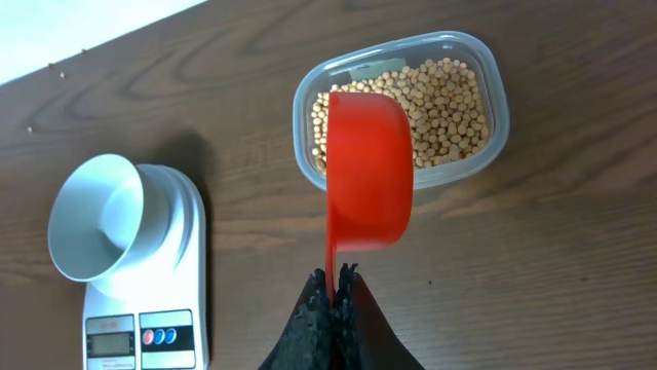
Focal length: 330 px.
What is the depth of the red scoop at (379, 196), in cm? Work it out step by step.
Actual size: about 2.5 cm
Edge pixels: (326, 196), (412, 196)
Size in the image = 412 - 326 = 86 px
Distance from the camera = focal length * actual size / size in the image = 330 * 2.5 / 86 = 9.6 cm
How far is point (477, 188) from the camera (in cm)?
28.7
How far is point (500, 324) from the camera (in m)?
0.26
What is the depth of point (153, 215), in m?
0.31
